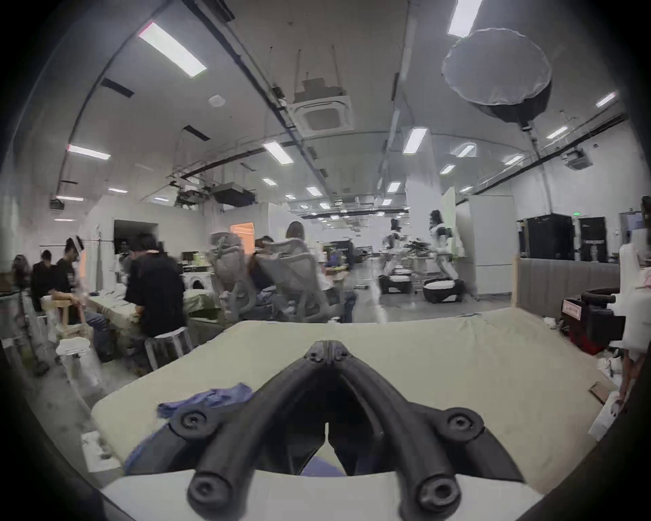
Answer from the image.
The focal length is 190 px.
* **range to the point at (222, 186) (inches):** 223.6
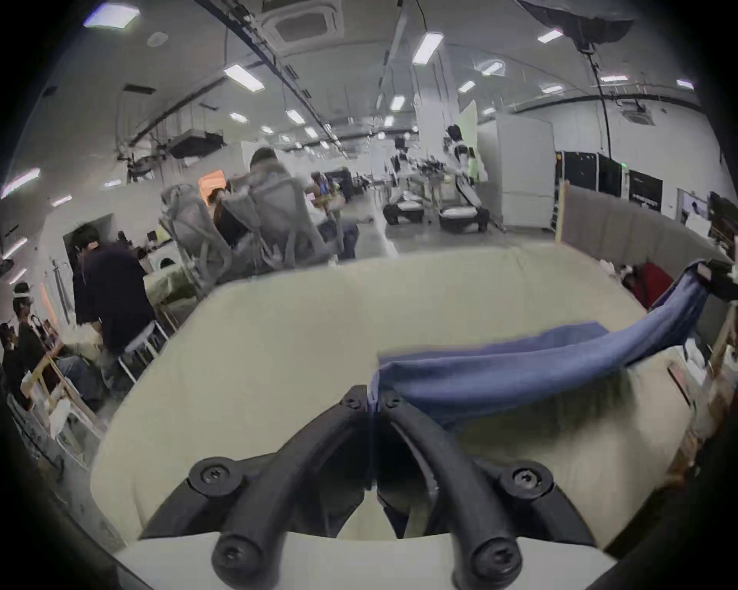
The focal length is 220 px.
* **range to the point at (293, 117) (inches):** 204.4
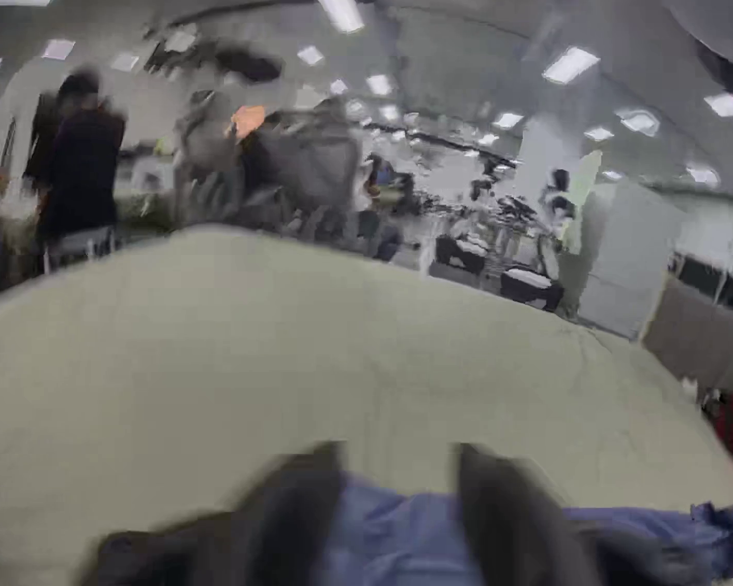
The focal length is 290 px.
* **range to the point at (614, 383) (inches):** 21.1
